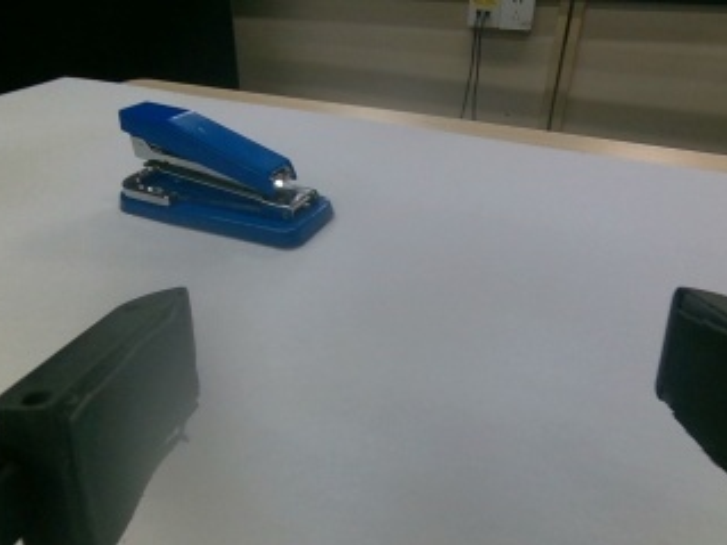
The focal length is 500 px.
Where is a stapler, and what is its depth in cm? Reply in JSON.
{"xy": [210, 185], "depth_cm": 28.7}
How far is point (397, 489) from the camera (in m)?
0.156
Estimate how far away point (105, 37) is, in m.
0.978
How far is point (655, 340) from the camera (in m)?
0.207
